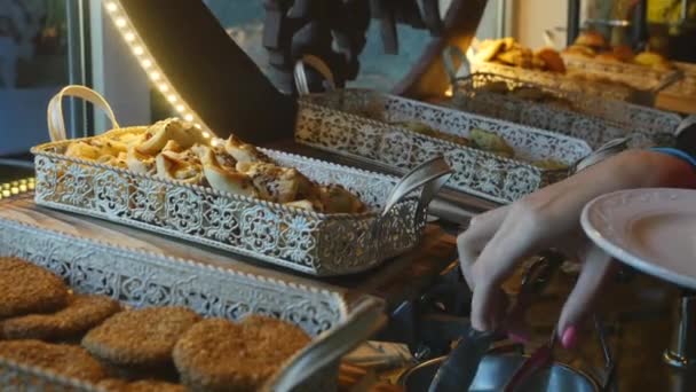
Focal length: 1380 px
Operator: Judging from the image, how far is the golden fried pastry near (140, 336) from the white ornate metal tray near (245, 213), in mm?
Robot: 268 millimetres
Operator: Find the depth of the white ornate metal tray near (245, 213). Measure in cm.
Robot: 134.3 centimetres
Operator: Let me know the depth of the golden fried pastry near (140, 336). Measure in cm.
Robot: 110.1 centimetres
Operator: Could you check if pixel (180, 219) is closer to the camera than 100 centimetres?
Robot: nope
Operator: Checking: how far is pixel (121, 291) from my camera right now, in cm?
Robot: 120.5 centimetres
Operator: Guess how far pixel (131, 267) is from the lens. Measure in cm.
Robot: 119.5 centimetres
